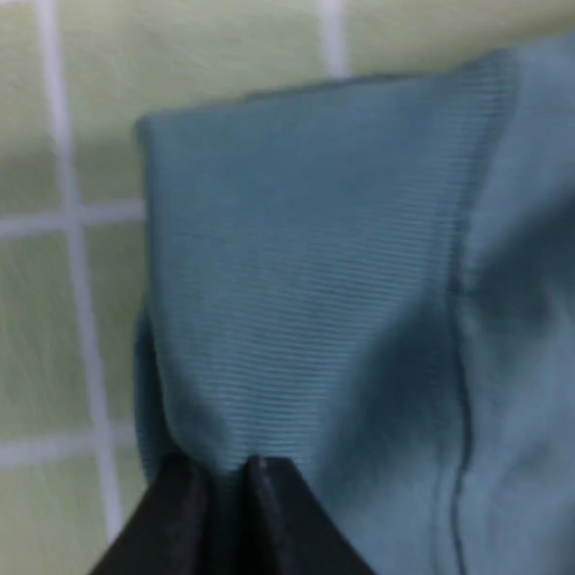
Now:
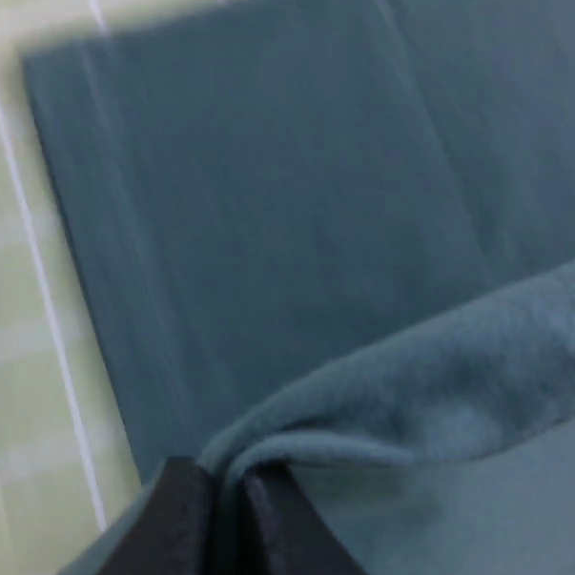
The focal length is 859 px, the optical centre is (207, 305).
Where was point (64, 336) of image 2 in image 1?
out of view
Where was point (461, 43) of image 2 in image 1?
out of view
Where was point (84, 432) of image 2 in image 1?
out of view
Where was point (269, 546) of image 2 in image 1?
on the gripper
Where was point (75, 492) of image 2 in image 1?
out of view
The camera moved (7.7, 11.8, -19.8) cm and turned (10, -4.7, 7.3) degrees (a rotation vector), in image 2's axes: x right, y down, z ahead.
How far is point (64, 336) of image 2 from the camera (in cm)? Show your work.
Match in image 1: out of view, so can't triangulate
Depth ≈ 31.7 cm
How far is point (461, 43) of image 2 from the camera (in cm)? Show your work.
Match in image 1: out of view, so can't triangulate
Depth ≈ 32.8 cm
